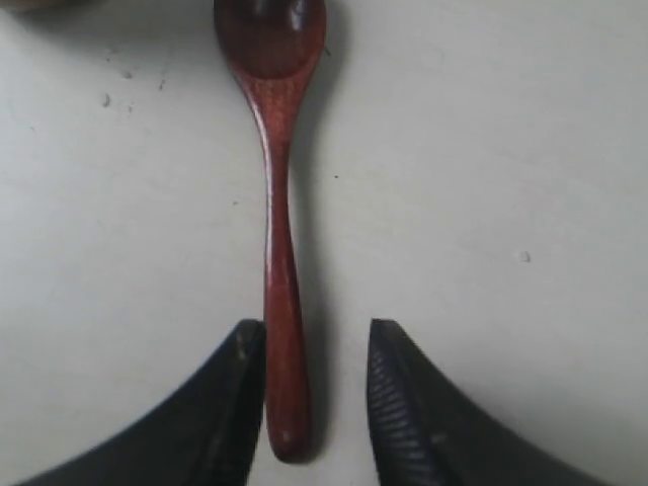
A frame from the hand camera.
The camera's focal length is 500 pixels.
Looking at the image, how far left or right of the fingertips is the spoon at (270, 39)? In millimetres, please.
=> left 17 mm
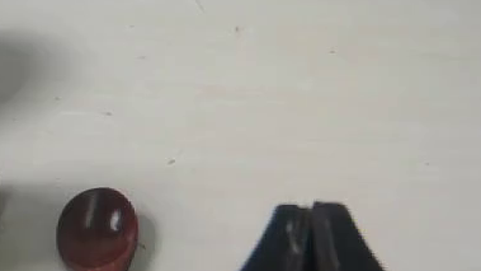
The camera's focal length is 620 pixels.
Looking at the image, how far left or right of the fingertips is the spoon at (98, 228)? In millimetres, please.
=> left 111 mm
